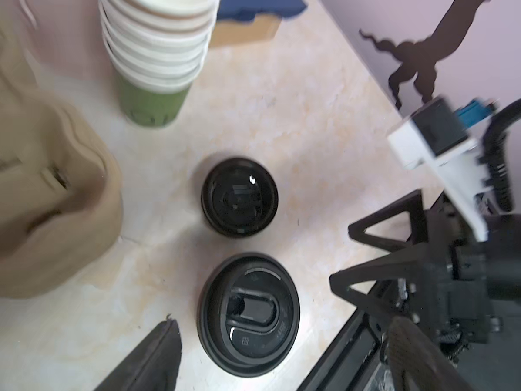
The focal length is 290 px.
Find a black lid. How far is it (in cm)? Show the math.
Pixel: (249, 306)
Endpoints: (198, 311), (299, 318)
Size in pixels = √((299 − 198)² + (318 − 311)²) = 101 px
Actual size ≈ 8.4 cm
Depth = focal length × actual size ÷ size in pixels = 290 × 8.4 ÷ 101 = 24.1 cm
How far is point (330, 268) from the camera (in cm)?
40.1
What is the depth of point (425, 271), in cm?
18.1
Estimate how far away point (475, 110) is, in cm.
18.8
